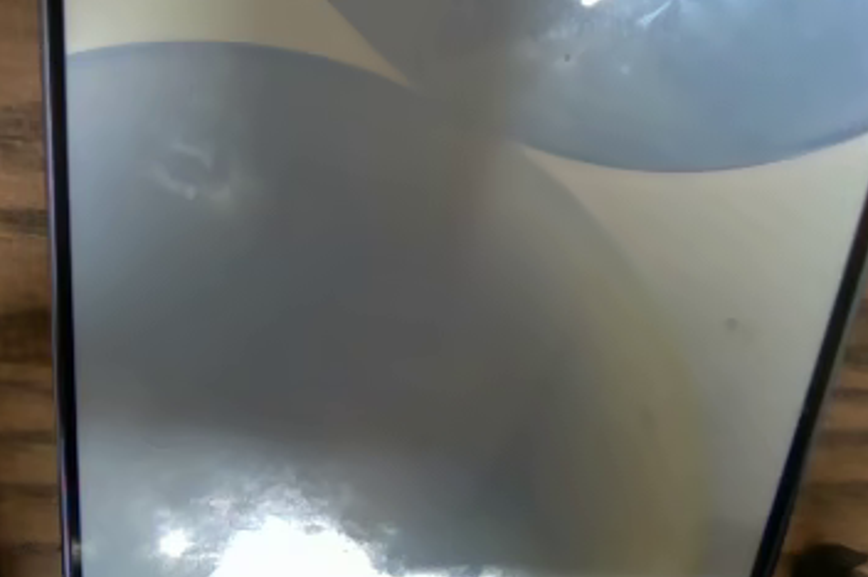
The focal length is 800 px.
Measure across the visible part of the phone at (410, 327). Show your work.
Real span ≈ 8.2 cm
Edges: (55, 327), (844, 327)
Apparent span = 844 − 55 = 789 px
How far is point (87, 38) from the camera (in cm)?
7.3
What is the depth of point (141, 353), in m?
0.083
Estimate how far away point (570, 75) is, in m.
0.072
